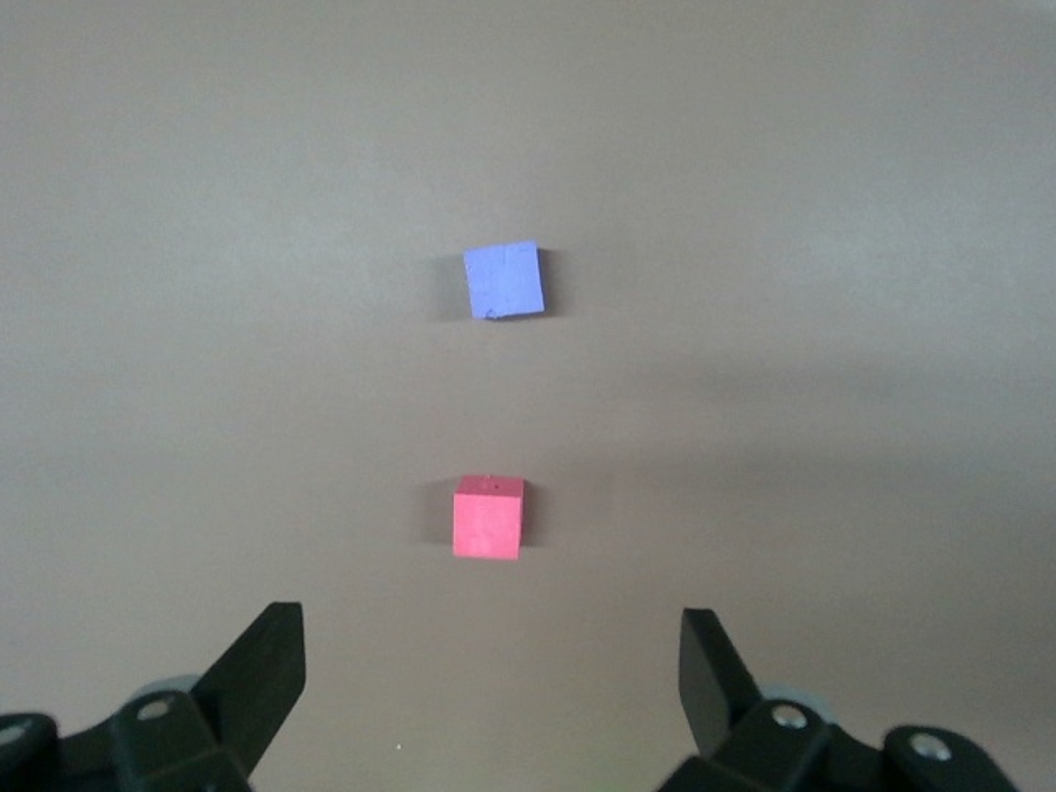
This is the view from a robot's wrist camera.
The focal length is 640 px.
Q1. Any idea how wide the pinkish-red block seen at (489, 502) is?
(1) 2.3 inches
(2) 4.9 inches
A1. 1

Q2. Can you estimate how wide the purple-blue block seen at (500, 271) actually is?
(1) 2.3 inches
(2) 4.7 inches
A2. 1

